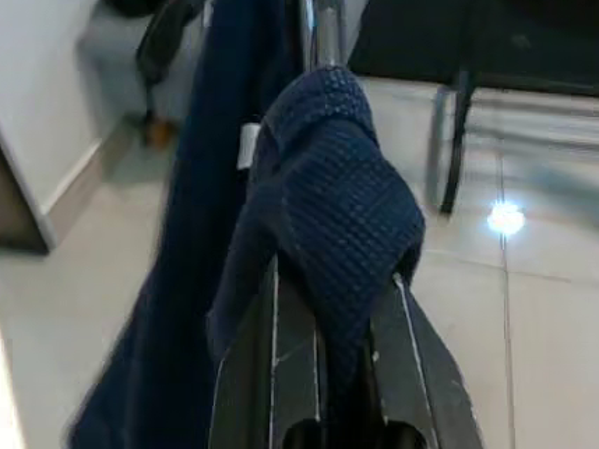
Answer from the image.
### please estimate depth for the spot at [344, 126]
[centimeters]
About 8.6 centimeters from the camera.

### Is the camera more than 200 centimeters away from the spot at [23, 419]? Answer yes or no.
no

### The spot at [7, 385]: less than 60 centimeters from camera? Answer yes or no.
no

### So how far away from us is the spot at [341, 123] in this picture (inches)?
Estimated at 3.4 inches.

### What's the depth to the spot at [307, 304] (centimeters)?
It's roughly 7.5 centimeters from the lens.

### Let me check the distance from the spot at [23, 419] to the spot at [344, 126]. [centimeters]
approx 95.4 centimeters

